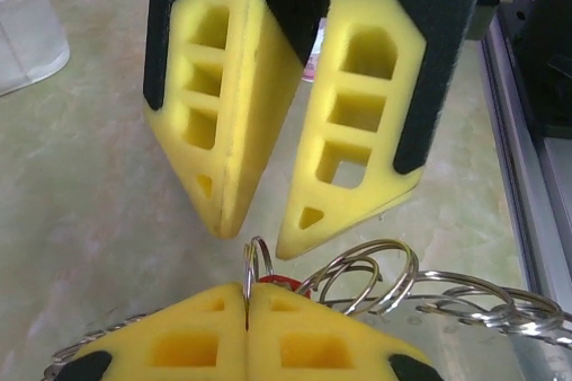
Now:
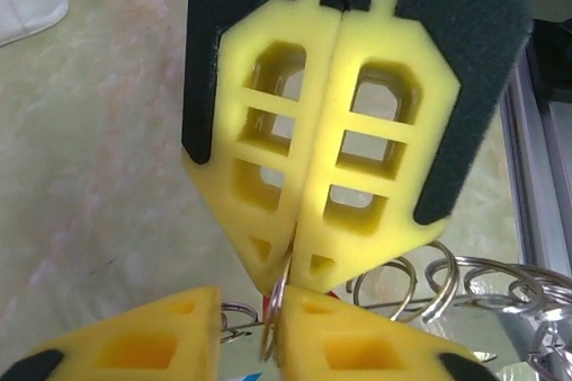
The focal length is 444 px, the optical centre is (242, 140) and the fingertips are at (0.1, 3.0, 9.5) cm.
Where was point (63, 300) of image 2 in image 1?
[62, 353]
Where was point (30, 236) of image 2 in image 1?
[29, 286]
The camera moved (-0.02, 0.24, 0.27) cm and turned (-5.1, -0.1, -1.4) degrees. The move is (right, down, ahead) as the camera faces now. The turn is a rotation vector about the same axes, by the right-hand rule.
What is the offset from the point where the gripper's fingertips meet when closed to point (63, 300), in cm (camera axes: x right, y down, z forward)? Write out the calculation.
In image 1: (62, 353)
Lens distortion: small
Without the rotation = (62, 353) rotated by (5.1, 0.1, 1.4) degrees = (65, 302)
Disparity in x = 65 − 63 = 2 px, too small to triangulate
Depth by eye ≈ 23.8 cm
Right of the camera = (x − centre x) × depth ÷ focal length = (63 − 242) × 23.8 ÷ 444 = -9.6 cm
Down from the camera = (y − centre y) × depth ÷ focal length = (300 − 140) × 23.8 ÷ 444 = 8.6 cm
From the fingertips = (right, down, depth) − fingertips = (-9.6, 8.6, 23.8) − (0.1, 3.0, 9.5) = (-9.7, 5.6, 14.3) cm
Between the fingers? no
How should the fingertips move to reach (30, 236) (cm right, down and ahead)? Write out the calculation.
In image 1: (29, 286)
Lens distortion: small
Without the rotation = (29, 286) rotated by (5.1, 0.1, 1.4) degrees = (32, 238)
Disparity in x = 32 − 30 = 2 px, too small to triangulate
Depth by eye ≈ 26.6 cm
Right of the camera = (x − centre x) × depth ÷ focal length = (30 − 242) × 26.6 ÷ 444 = -12.7 cm
Down from the camera = (y − centre y) × depth ÷ focal length = (236 − 140) × 26.6 ÷ 444 = 5.8 cm
From the fingertips = (right, down, depth) − fingertips = (-12.7, 5.8, 26.6) − (0.1, 3.0, 9.5) = (-12.8, 2.8, 17.1) cm
Between the fingers? no
